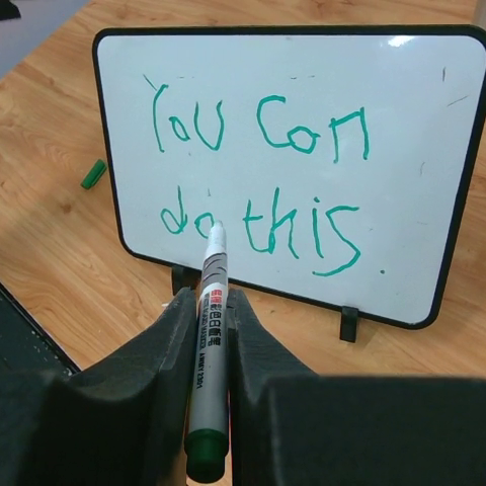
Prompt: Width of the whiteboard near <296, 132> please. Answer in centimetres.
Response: 20.7

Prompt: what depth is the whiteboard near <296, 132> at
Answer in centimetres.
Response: 30.7

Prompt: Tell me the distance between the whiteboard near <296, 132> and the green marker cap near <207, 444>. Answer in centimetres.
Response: 25.4

